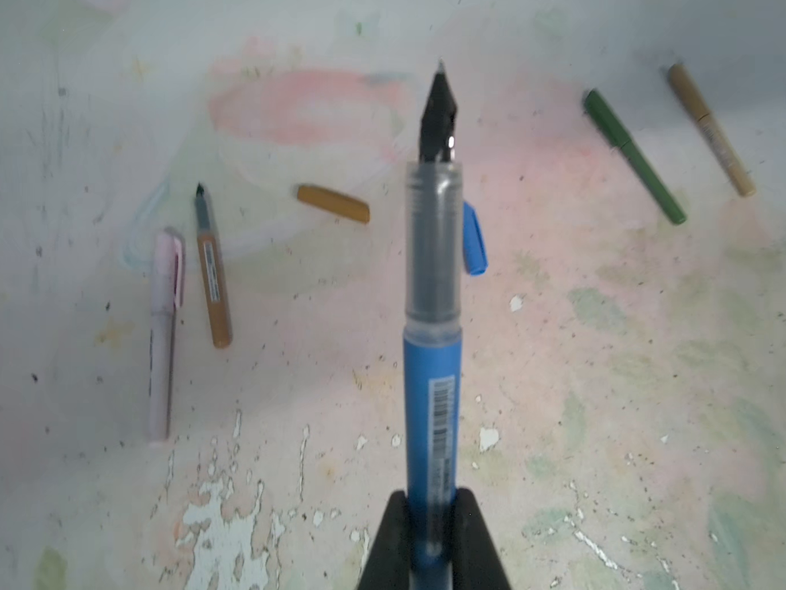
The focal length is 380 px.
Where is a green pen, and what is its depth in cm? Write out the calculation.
Pixel: (598, 109)
Edge pixels: (586, 93), (680, 223)
Apparent span = sqrt((680 - 586)^2 + (223 - 93)^2) = 160 px
Real span: about 13.8 cm
Depth = focal length * real span / apparent span = 380 * 13.8 / 160 = 32.8 cm
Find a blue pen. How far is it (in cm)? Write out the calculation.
Pixel: (433, 403)
Edge pixels: (404, 328), (460, 329)
Apparent span = sqrt((460 - 404)^2 + (329 - 328)^2) = 56 px
Real span: about 1.0 cm
Depth = focal length * real span / apparent span = 380 * 1.0 / 56 = 6.8 cm
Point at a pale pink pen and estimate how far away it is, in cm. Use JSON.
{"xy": [166, 284], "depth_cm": 26.9}
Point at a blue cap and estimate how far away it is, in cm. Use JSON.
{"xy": [475, 272], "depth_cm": 29.9}
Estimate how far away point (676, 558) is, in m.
0.254
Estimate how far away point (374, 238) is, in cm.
30.3
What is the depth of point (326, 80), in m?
0.346
